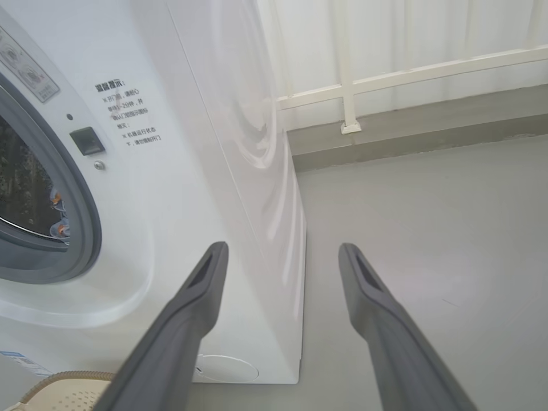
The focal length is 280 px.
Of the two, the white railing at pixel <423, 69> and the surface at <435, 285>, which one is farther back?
the white railing at pixel <423, 69>
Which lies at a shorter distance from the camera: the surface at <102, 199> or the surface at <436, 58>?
the surface at <102, 199>
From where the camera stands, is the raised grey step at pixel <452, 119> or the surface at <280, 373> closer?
the surface at <280, 373>
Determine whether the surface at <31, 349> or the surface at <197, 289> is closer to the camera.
the surface at <197, 289>
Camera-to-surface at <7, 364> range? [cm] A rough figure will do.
63 cm
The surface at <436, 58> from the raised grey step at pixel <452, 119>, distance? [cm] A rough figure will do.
20 cm
